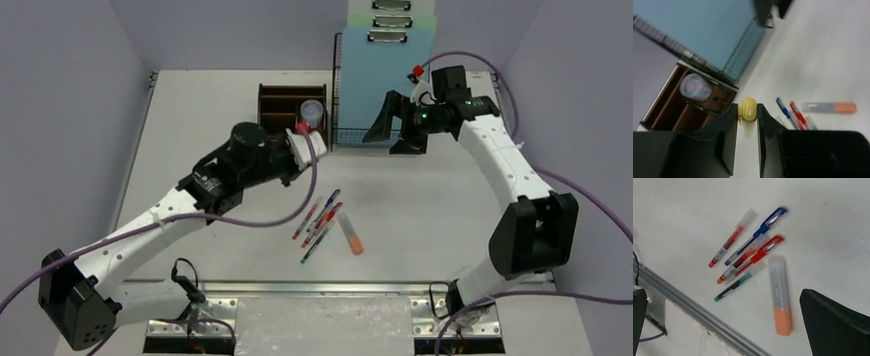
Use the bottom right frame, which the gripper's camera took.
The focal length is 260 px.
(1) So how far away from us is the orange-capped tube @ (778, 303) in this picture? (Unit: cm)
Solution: about 38.7 cm
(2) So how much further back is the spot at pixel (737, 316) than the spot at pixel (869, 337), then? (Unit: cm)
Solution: about 38.0 cm
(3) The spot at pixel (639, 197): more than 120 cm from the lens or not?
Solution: no
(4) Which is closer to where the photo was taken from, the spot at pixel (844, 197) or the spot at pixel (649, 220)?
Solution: the spot at pixel (844, 197)
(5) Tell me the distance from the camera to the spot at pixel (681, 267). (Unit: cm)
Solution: about 52.0 cm
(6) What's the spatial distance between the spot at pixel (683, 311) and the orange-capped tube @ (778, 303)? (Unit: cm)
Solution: about 25.7 cm
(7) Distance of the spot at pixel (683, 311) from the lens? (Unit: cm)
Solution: about 55.7 cm
